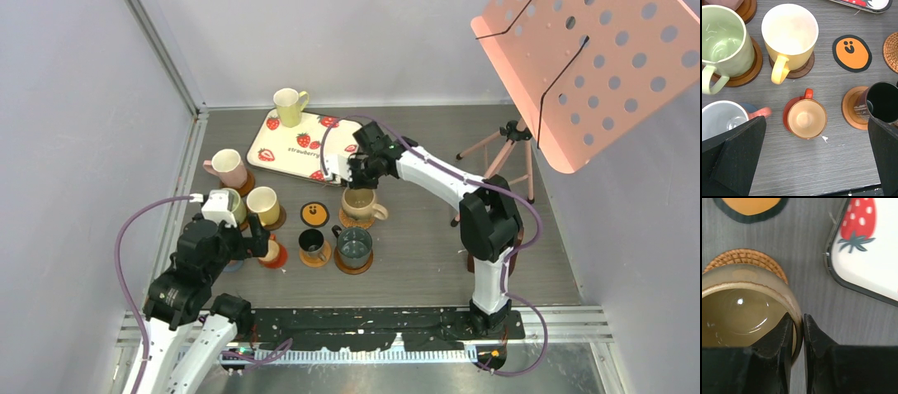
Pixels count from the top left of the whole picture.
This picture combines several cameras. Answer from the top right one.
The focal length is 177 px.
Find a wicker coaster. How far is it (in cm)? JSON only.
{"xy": [893, 53], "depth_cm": 39.4}
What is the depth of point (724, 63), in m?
0.25
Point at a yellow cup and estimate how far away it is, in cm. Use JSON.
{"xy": [789, 30], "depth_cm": 29.5}
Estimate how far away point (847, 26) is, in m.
0.39
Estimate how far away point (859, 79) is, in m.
0.38
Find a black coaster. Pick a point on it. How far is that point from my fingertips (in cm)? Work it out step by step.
Where the fingertips would meet: pixel (815, 120), depth ~ 14.9 cm
Black coaster: pixel (851, 53), depth ~ 37.9 cm
Ahead = object depth - fingertip depth = 37.9 - 14.9 = 23.0 cm
Right of the fingertips ~ 7.3 cm
Down from the fingertips ~ -11.4 cm
Distance = sqrt(ahead**2 + right**2 + down**2) = sqrt(23.0**2 + 7.3**2 + (-11.4)**2) = 26.7 cm
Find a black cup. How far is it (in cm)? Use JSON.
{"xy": [885, 102], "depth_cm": 31.8}
